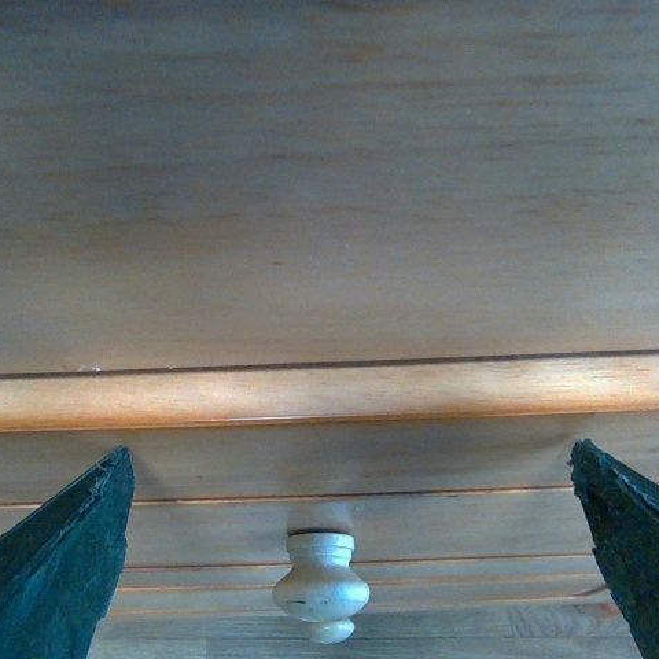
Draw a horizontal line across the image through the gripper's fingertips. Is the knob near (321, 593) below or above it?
below
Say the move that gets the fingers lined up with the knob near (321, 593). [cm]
left: 0.3 centimeters, down: 5.1 centimeters
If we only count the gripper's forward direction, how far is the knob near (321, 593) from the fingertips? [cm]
~0.8 centimeters
